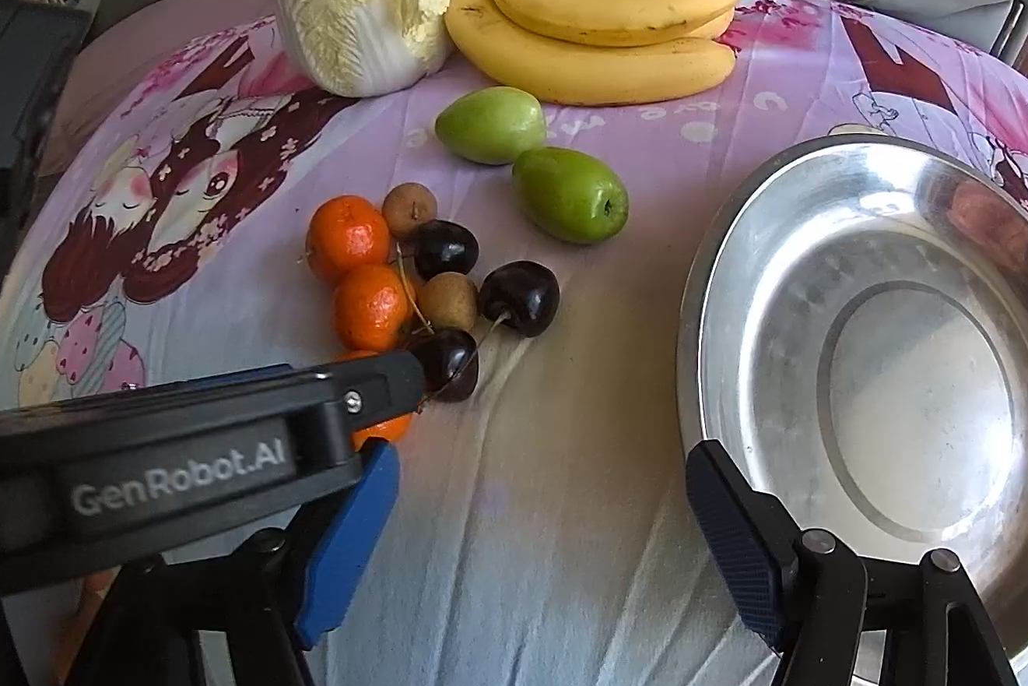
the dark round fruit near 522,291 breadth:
1.1 inches.
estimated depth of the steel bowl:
6.3 inches.
